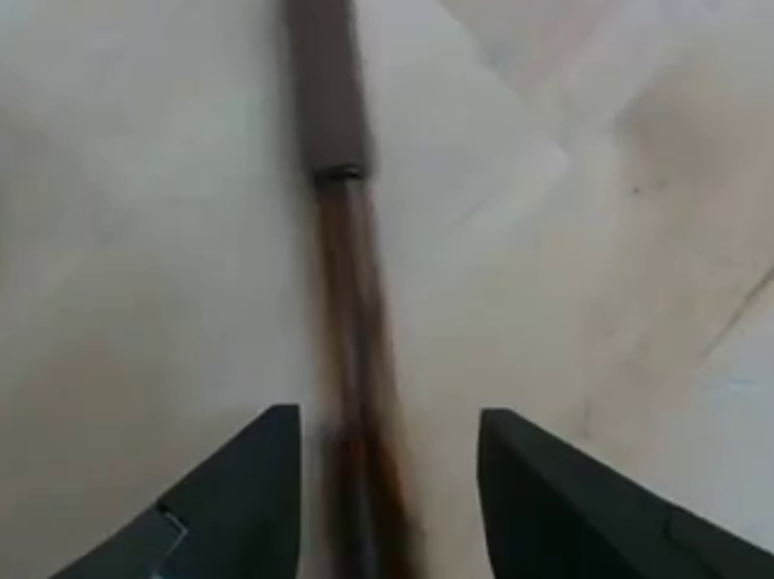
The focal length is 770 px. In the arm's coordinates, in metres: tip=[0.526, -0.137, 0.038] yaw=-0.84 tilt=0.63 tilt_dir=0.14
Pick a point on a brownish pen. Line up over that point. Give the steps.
Brownish pen: pixel (370, 513)
Where the gripper would land: (362, 439)
Gap right in the image ≈ 0.001 m
Gap up in the image ≈ -0.011 m
Image right, in the arm's axes = (cos(yaw), sin(yaw)) = (cos(-0.84), sin(-0.84)) = (0.667, -0.745)
Image up, in the arm's axes = (-sin(yaw), cos(yaw)) = (0.745, 0.667)
Move = gap right · image right + gap up · image up = 0.001 · (0.667, -0.745) + (-0.011) · (0.745, 0.667) = (-0.008, -0.008) m
Target = tip + move = (0.526, -0.137) + (-0.008, -0.008) = (0.518, -0.145) m
Length of the move = √((-0.008)² + (-0.008)²) = 0.011 m
Lined up before the move (within 0.02 m)? 0.011 < 0.02, so yes
